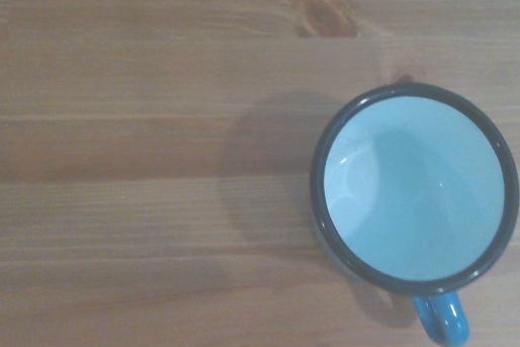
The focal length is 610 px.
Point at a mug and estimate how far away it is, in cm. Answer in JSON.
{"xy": [415, 185], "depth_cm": 32.7}
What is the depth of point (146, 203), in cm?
33.1
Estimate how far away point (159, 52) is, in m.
0.354
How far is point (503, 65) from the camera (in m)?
0.374
